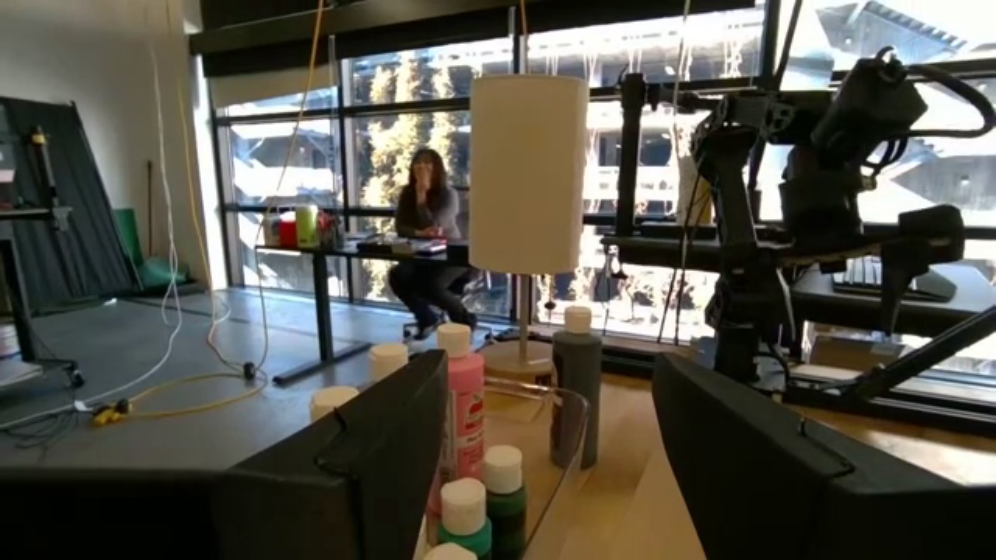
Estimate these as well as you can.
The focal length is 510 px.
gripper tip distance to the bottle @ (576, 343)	381 millimetres
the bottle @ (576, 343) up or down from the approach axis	down
